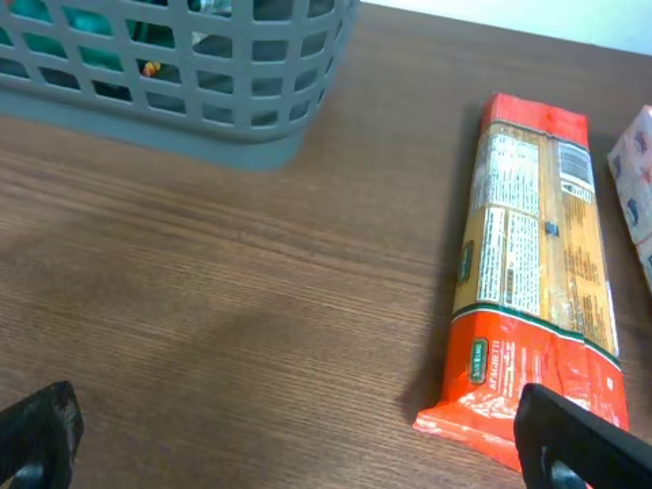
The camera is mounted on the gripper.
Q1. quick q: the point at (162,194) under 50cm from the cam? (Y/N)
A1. Y

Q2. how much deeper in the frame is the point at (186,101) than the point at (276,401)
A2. 4.6cm

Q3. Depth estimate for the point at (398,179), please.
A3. 33.4cm

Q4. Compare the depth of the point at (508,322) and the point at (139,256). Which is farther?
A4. The point at (139,256)

